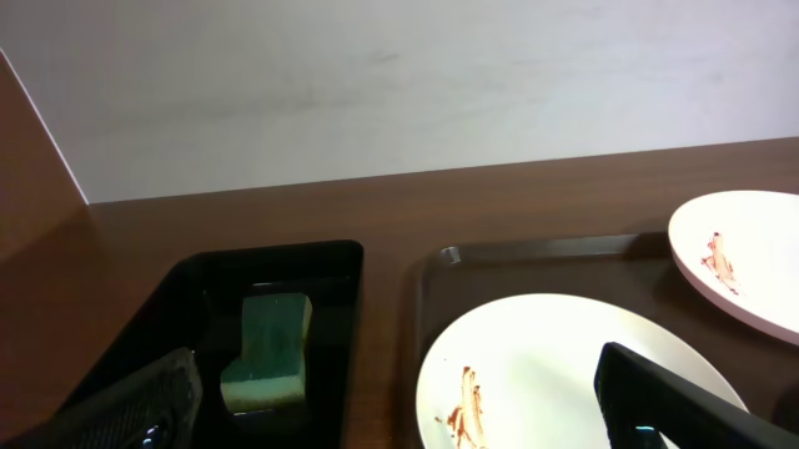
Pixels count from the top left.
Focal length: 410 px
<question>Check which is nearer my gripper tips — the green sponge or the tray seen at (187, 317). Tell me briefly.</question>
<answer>The green sponge is the closer one.</answer>
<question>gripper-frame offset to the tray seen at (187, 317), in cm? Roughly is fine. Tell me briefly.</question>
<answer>Move 20 centimetres left, 17 centimetres down and 23 centimetres forward.</answer>
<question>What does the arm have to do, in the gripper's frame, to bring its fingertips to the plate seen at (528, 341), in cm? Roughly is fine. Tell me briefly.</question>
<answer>Go 10 centimetres right, 14 centimetres down and 17 centimetres forward.</answer>
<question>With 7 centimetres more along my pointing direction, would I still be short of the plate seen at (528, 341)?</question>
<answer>Yes.</answer>
